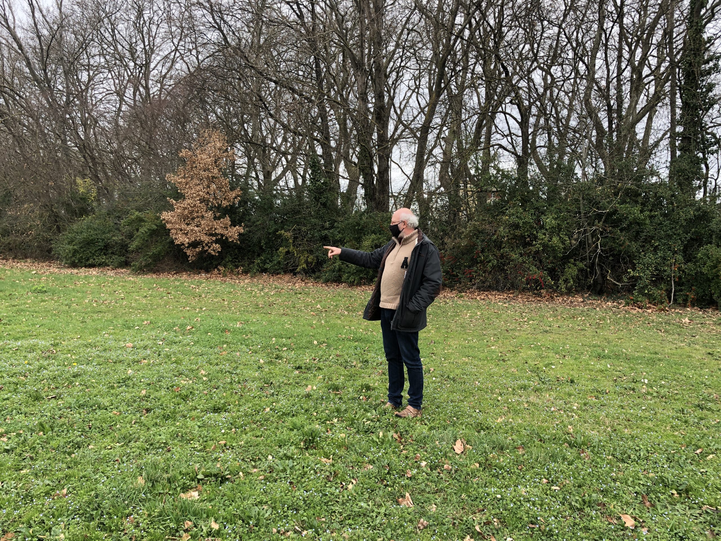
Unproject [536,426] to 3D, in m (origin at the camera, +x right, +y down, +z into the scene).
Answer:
(1.78, 1.58, 4.02)

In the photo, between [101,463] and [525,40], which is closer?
[101,463]

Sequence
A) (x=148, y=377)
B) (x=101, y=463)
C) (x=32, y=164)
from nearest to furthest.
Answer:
(x=101, y=463), (x=148, y=377), (x=32, y=164)

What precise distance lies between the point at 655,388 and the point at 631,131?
38.4 ft

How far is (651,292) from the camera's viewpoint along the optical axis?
1194 centimetres

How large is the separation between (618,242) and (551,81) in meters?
6.70

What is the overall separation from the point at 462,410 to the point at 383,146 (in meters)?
12.7

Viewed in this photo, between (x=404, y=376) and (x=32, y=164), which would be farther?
(x=32, y=164)

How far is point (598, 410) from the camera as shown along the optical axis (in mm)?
4461

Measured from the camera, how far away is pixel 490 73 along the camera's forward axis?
14977 mm

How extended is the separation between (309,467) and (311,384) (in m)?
1.83

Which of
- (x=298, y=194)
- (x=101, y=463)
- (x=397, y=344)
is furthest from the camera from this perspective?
(x=298, y=194)

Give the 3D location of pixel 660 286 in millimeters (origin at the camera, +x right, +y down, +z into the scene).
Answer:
(9065, 473, 12000)

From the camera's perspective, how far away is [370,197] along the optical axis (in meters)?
16.6

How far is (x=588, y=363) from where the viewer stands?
629 centimetres

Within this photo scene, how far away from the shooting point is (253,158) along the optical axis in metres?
20.2

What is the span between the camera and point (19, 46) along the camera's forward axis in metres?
21.8

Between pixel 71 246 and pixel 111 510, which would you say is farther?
pixel 71 246

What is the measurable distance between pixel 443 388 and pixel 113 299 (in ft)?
29.6

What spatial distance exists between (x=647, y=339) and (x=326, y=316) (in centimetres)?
676

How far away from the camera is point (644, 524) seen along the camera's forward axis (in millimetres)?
2625

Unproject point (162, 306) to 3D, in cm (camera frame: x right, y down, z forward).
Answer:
(-483, 87, 968)

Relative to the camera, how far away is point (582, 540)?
250 cm
